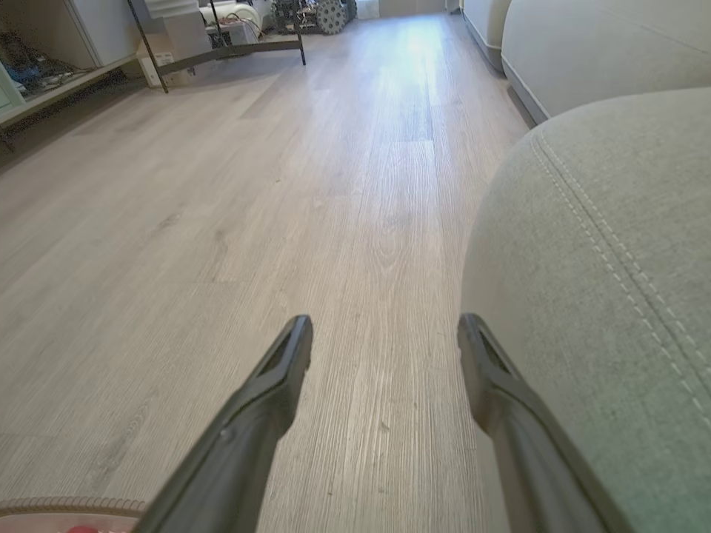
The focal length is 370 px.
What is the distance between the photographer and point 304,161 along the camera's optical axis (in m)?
1.088

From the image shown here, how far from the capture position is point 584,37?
64.3 cm

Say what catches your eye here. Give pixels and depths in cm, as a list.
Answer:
- seat (686, 260): 13.2 cm

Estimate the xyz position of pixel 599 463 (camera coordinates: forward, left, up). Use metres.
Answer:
(0.122, -0.085, -0.069)

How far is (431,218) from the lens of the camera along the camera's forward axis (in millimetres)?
777

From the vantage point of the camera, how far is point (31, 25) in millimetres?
1643

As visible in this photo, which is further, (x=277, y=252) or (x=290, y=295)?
(x=277, y=252)

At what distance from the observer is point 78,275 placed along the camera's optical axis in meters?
0.812

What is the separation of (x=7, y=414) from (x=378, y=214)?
0.709m

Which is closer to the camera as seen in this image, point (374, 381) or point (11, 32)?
point (374, 381)

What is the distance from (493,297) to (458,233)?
19.61 inches

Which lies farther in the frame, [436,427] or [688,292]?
[436,427]

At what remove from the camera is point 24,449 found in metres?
0.517

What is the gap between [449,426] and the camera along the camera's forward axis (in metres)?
0.445

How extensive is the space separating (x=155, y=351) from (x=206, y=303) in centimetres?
11.2

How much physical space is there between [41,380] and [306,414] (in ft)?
1.481

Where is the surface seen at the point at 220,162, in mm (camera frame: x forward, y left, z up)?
(1158, 412, 318)

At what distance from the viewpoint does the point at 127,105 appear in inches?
71.99
